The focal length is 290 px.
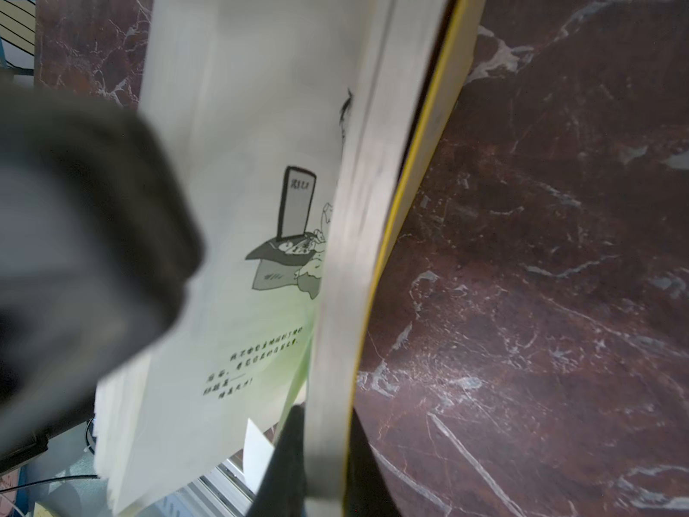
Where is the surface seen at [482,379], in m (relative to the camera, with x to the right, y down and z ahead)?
(0.081, 0.067, 0.181)

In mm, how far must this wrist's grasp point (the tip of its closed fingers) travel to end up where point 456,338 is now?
116

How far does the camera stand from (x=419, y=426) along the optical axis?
19.9 centimetres

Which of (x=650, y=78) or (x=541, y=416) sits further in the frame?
(x=541, y=416)

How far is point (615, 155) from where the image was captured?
148 millimetres

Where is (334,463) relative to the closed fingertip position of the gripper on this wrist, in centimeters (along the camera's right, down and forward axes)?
(0.5, -0.8, -3.3)

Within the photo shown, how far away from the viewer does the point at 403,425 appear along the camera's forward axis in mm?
203

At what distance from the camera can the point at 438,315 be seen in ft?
0.611

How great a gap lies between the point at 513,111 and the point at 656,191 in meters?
0.071

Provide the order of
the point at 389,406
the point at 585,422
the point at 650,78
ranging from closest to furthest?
the point at 650,78 < the point at 585,422 < the point at 389,406

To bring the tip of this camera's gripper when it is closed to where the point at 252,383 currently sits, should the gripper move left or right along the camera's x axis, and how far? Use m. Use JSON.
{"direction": "left", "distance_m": 0.044}

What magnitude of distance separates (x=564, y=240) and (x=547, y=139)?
4.9 cm

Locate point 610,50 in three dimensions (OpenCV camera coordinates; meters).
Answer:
(0.123, -0.090, 0.145)

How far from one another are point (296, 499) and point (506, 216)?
0.160 meters

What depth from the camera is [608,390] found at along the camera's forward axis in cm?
15.9

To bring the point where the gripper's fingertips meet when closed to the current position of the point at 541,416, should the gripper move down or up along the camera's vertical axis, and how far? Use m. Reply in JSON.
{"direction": "down", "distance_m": 0.032}

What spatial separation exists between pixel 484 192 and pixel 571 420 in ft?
0.401

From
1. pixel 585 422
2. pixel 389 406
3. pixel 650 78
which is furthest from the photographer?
pixel 389 406

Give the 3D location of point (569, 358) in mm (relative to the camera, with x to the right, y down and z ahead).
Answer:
(117, 49, 164)

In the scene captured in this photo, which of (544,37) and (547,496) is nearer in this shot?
(544,37)

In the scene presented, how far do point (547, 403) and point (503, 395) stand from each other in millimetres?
20

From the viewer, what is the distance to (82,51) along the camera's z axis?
311mm

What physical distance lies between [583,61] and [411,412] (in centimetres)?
20.4

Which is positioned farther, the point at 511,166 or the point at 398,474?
the point at 398,474

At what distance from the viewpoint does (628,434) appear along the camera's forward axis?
6.23 inches

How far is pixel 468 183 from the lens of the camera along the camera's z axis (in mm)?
172

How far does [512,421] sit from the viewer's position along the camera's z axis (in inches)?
6.99
